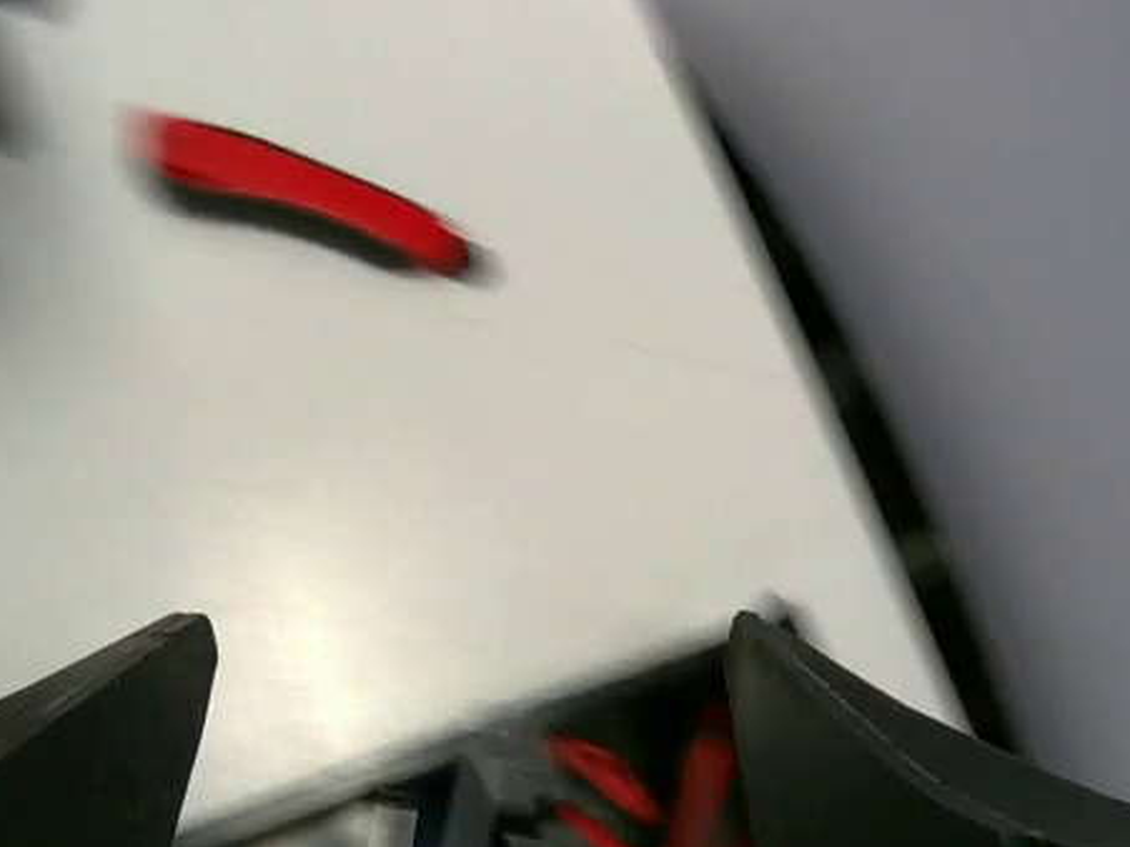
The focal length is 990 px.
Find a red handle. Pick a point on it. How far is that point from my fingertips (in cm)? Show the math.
Where the fingertips would meet: pixel (467, 642), depth ≈ 14.9 cm
Red handle: pixel (204, 156), depth ≈ 41.8 cm
Ahead = object depth - fingertip depth = 41.8 - 14.9 = 26.9 cm
Right of the fingertips ≈ -12.4 cm
Down from the fingertips ≈ -17.8 cm
Total distance = sqrt(ahead^2 + right^2 + down^2) = sqrt(26.9^2 + (-12.4)^2 + (-17.8)^2) = 34.6 cm
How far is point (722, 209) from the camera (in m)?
0.511
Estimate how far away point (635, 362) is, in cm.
46.6
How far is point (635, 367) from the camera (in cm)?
46.5
